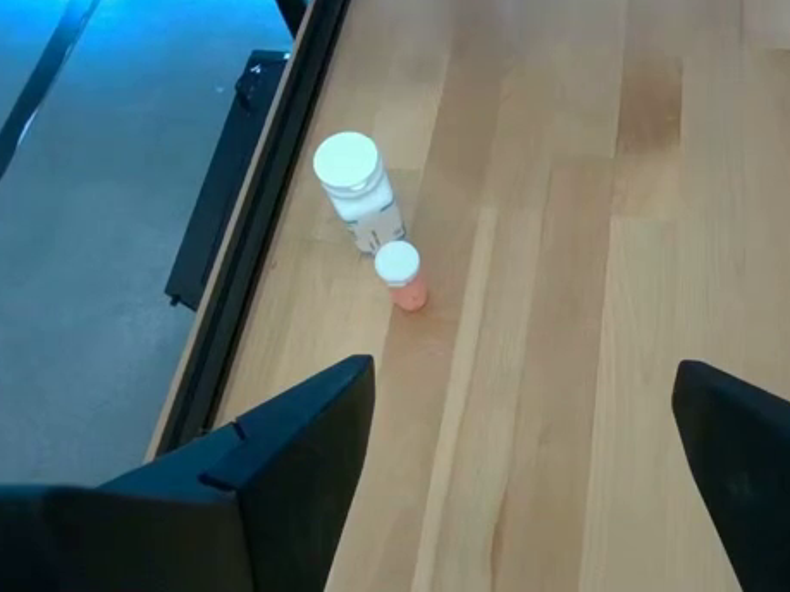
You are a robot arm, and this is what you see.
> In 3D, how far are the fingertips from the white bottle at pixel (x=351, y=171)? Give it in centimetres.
24.9
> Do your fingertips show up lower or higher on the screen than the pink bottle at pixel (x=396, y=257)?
lower
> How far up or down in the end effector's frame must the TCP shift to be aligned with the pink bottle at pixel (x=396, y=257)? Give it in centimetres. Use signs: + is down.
4.0
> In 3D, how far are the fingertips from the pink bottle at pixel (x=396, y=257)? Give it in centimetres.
22.9
